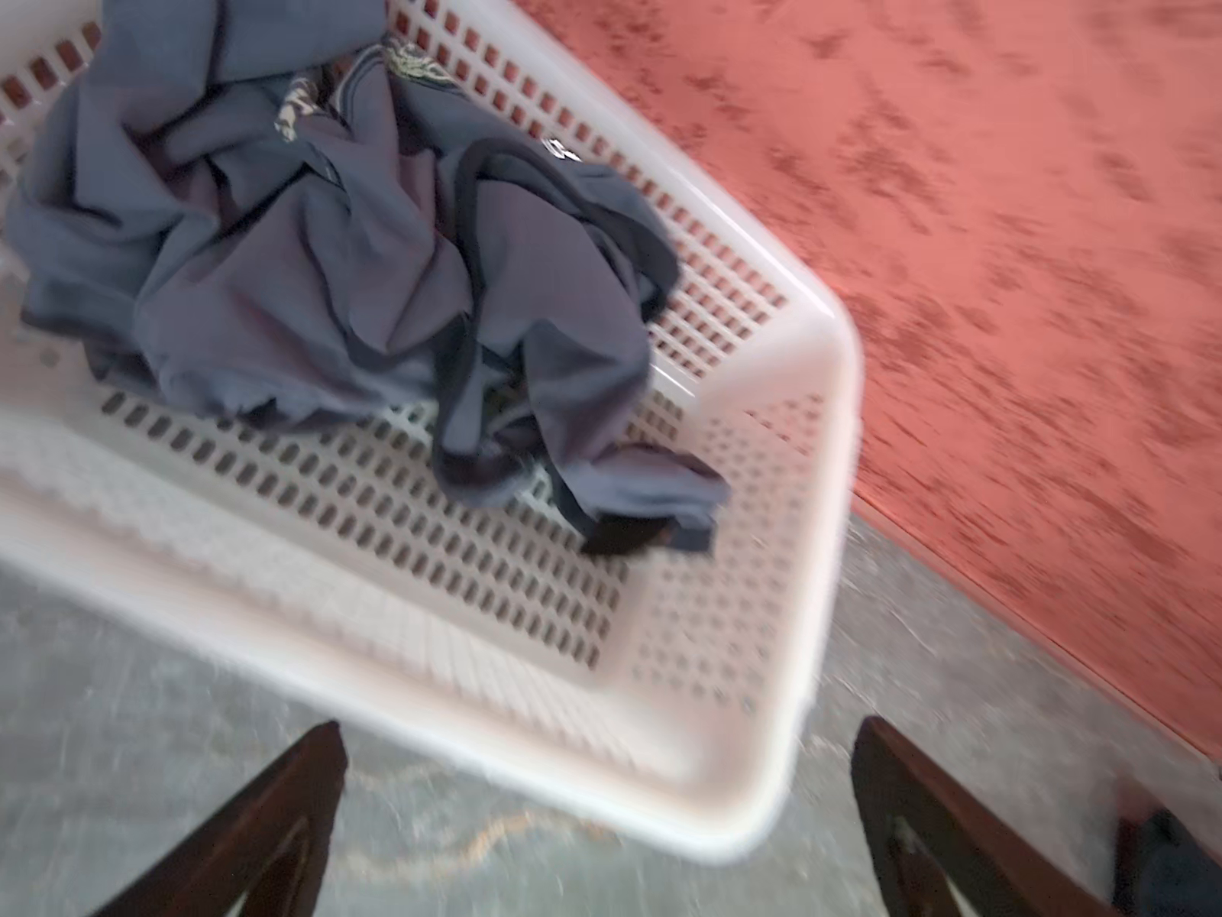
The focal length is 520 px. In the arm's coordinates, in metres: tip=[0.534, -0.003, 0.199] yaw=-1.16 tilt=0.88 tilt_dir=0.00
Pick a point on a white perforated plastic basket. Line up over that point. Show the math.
White perforated plastic basket: at (611, 682)
Spot straight below the gripper: (481, 704)
Error right in the picture ≈ 0.093 m
Error up in the picture ≈ -0.002 m
Picture right, in the arm's axes = (cos(yaw), sin(yaw)) = (cos(-1.16), sin(-1.16)) = (0.399, -0.917)
Picture up, in the arm's axes = (-sin(yaw), cos(yaw)) = (0.917, 0.399)
Move = error right × picture right + error up × picture up = 0.093 × (0.399, -0.917) + (-0.002) × (0.917, 0.399) = (0.035, -0.086) m
Target = tip + move = (0.534, -0.003) + (0.035, -0.086) = (0.569, -0.089) m
Distance to move = √(0.035² + (-0.086)²) = 0.093 m
Lined up before moving (within 0.02 m)? 0.093 ≥ 0.02, so no
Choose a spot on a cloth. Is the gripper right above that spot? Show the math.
Cloth: at (305, 246)
Spot straight below the gripper: (481, 704)
Error right in the picture ≈ -0.074 m
Error up in the picture ≈ 0.158 m
Picture right, in the arm's axes = (cos(yaw), sin(yaw)) = (cos(-1.16), sin(-1.16)) = (0.399, -0.917)
Picture up, in the arm's axes = (-sin(yaw), cos(yaw)) = (0.917, 0.399)
Move = error right × picture right + error up × picture up = -0.074 × (0.399, -0.917) + 0.158 × (0.917, 0.399) = (0.115, 0.131) m
Target = tip + move = (0.534, -0.003) + (0.115, 0.131) = (0.649, 0.128) m
Distance to move = √(0.115² + 0.131²) = 0.174 m
Lined up (within 0.02 m)? 0.174 ≥ 0.02, so no
